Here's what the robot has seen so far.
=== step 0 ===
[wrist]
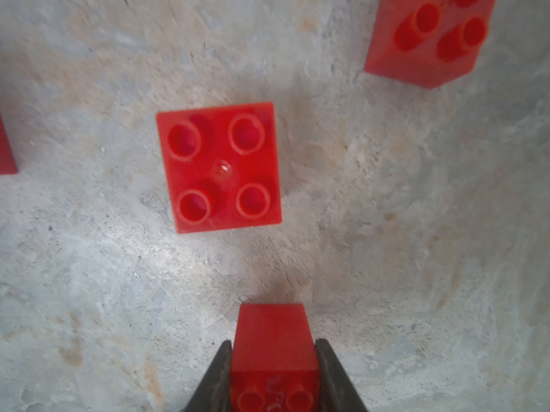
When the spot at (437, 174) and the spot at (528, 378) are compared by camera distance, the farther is the spot at (528, 378).
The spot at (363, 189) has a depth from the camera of 108 mm.
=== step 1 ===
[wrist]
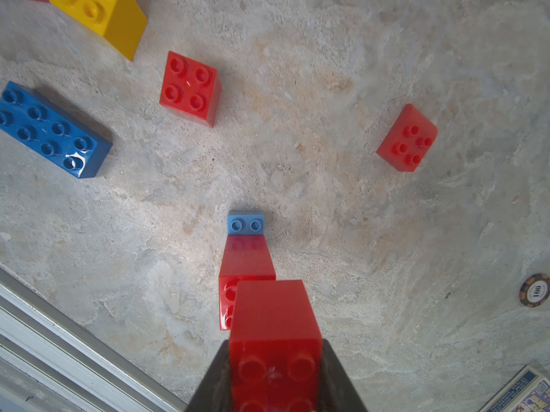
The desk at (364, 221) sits 234 mm from the camera.
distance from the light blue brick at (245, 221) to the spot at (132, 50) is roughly 150 mm
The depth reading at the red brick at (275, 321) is 84 mm.
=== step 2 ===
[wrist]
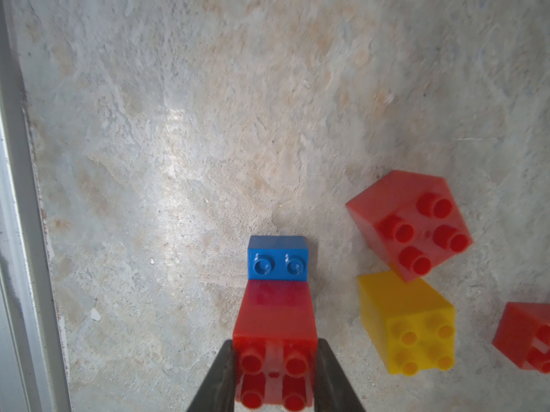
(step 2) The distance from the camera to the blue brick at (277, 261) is 118 mm.
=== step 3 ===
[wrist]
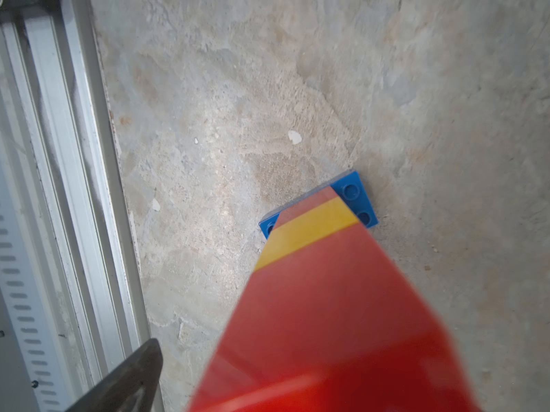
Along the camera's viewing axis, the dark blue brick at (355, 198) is 134 mm out.
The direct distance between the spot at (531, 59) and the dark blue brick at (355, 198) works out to 112 mm.
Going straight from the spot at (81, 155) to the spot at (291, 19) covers 172 mm.
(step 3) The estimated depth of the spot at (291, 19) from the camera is 139 mm.
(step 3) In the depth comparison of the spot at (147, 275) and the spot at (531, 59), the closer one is the spot at (531, 59).
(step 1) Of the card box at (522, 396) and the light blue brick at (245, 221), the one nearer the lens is the light blue brick.
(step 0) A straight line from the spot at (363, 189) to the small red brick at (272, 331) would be 71 mm long.
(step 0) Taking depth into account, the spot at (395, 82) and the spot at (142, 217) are 123 mm apart.
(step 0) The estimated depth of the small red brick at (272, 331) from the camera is 94 mm.
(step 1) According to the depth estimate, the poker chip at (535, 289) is 276 mm from the camera.
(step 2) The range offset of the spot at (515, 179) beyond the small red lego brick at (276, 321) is 38 mm.
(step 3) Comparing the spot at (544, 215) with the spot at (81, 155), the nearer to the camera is the spot at (544, 215).
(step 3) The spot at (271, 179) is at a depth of 157 mm.
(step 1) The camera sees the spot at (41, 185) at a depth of 192 mm.
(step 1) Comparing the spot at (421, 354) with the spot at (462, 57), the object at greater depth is the spot at (421, 354).
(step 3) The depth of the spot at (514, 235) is 141 mm.
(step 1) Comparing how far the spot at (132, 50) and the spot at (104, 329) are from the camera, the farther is the spot at (104, 329).
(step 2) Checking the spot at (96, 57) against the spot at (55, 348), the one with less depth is the spot at (96, 57).
